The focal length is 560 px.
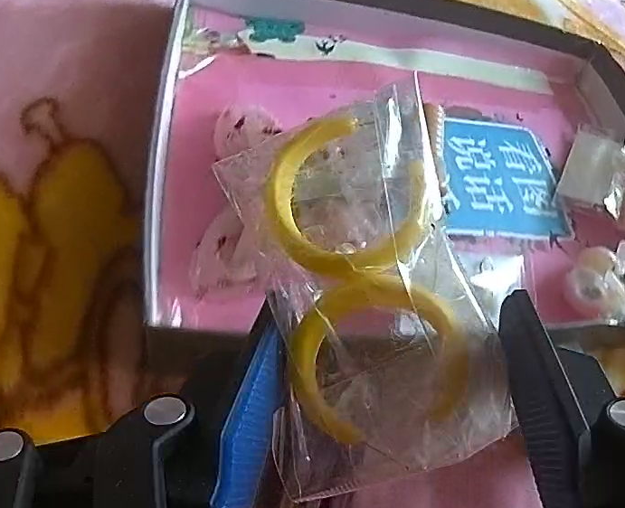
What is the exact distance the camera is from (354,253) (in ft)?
0.36

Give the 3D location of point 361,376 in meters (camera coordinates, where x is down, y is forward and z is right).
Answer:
(0.024, 0.106, 0.009)

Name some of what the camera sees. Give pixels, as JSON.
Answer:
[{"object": "clear plastic bag", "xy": [368, 283]}, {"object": "shallow grey box", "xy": [165, 158]}]

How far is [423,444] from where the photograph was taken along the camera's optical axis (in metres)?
0.10

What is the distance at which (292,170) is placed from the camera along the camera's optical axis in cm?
11.7

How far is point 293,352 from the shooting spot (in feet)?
0.35

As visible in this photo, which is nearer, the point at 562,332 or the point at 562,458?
the point at 562,458

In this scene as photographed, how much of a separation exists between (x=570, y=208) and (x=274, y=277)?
0.795 feet

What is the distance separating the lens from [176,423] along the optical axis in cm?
8.1

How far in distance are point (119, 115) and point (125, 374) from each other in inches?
4.93

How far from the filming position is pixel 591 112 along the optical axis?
0.36m

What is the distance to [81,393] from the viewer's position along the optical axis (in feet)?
0.59

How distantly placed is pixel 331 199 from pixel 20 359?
13.7cm

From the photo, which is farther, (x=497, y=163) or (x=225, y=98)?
(x=497, y=163)

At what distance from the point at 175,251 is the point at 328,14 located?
7.45 inches

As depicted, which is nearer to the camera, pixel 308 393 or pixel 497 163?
pixel 308 393

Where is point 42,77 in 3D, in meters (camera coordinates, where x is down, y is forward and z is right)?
(-0.083, 0.250, -0.140)

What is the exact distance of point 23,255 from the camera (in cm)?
20.2
